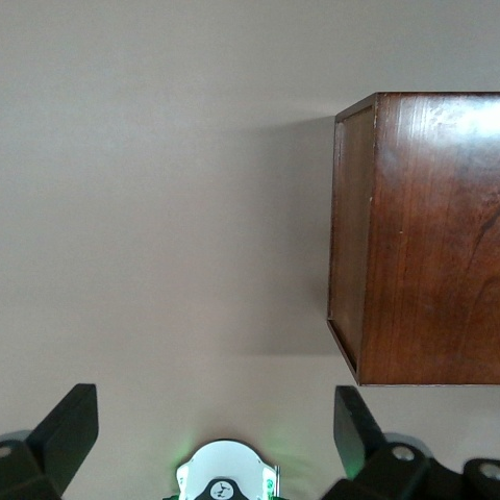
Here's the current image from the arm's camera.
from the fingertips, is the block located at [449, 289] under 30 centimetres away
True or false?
False
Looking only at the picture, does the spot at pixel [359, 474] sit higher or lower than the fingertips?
Lower
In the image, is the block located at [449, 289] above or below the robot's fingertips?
Above
